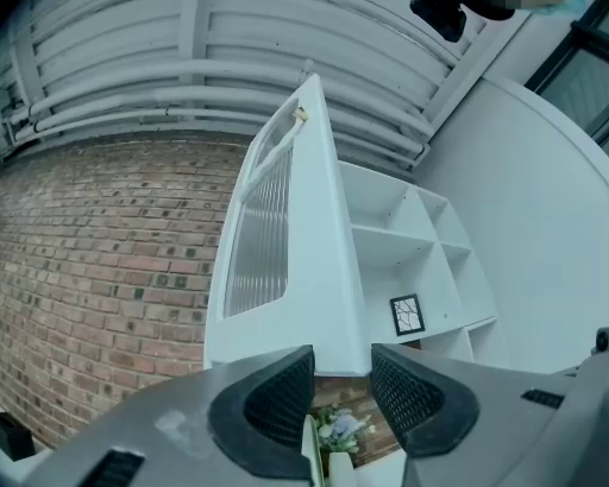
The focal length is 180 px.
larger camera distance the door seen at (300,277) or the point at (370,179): the point at (370,179)
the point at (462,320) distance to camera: 41 centimeters
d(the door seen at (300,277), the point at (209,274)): 60 centimeters
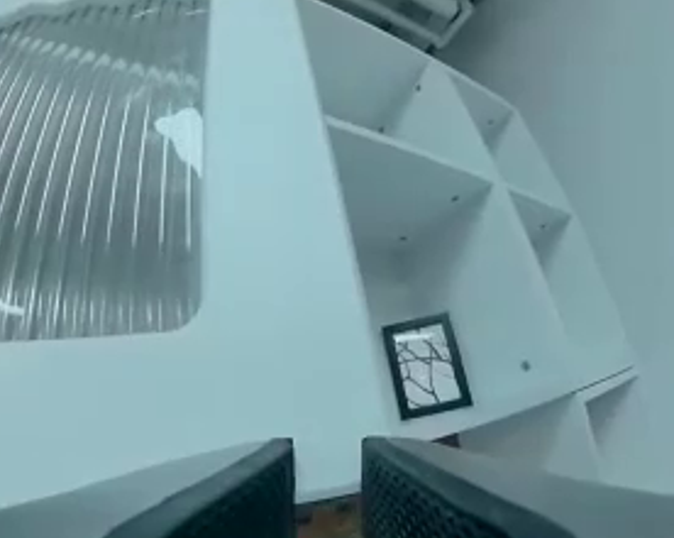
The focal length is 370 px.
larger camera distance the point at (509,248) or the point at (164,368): the point at (509,248)
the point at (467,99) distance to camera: 76 centimeters
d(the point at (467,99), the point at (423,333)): 54 centimeters
